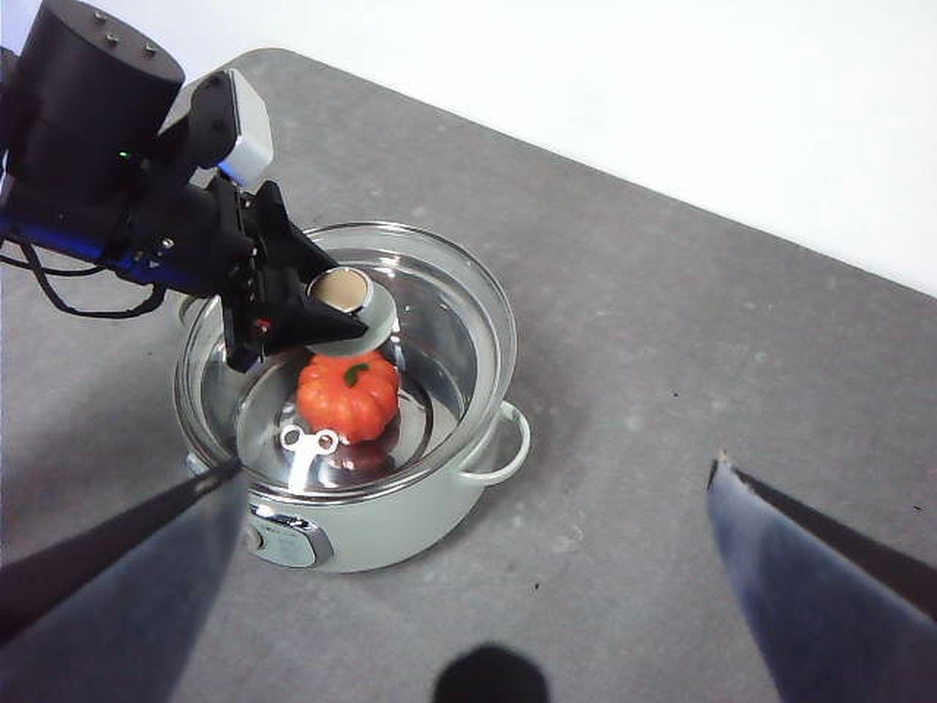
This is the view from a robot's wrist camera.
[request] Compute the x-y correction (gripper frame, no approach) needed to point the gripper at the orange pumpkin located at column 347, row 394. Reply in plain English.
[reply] The sideways and vertical offset from the gripper's axis to the orange pumpkin located at column 347, row 394 is 10.0cm left and 14.2cm down.
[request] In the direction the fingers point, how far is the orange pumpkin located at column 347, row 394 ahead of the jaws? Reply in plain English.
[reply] The forward offset of the orange pumpkin located at column 347, row 394 from the gripper's fingertips along the gripper's pointing direction is 34.2cm.
